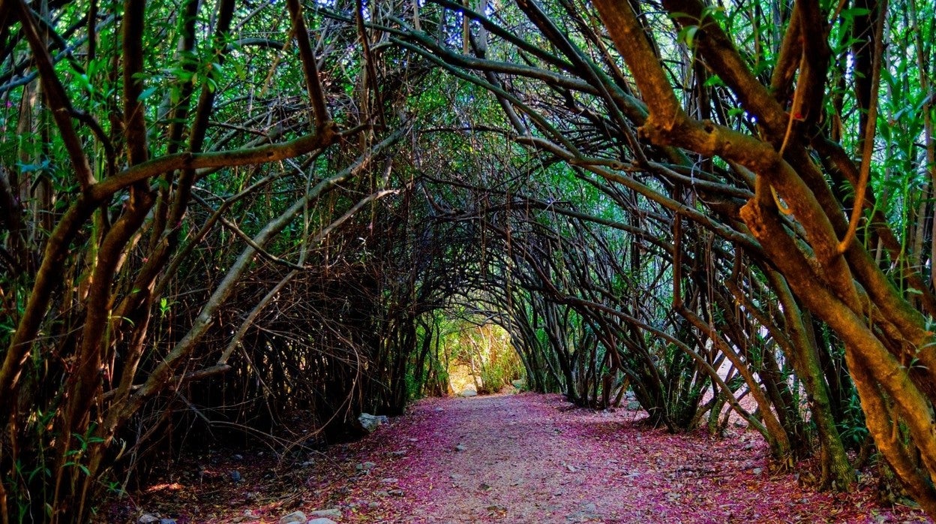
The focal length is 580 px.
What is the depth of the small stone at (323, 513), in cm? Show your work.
Endpoints: (310, 513), (341, 515)
Actual size ≈ 20.0 cm
Apparent size = sqrt((341 - 310)^2 + (515 - 513)^2) = 31 px
Distance = focal length * actual size / apparent size = 580 * 20.0 / 31 = 374.2 cm
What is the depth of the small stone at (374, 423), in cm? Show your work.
Endpoints: (357, 418), (387, 422)
Actual size ≈ 36.0 cm
Apparent size = sqrt((387 - 357)^2 + (422 - 418)^2) = 30 px
Distance = focal length * actual size / apparent size = 580 * 36.0 / 30 = 696.0 cm
